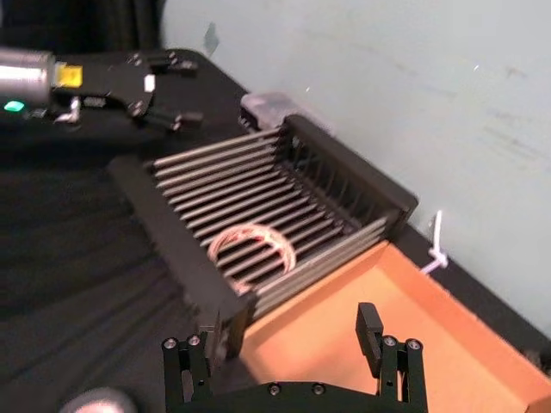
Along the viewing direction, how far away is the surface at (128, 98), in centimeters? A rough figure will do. Approximately 36 centimeters.
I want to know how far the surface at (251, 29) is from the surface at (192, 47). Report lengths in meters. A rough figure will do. Somewhere around 0.31 meters.
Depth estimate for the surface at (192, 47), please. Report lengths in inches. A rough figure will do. The surface at (192, 47) sits about 36 inches away.
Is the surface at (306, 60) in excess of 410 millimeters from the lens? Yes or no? yes
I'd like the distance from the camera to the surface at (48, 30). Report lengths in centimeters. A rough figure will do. 85 centimeters.
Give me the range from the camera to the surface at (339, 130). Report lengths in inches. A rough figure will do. Approximately 22 inches.
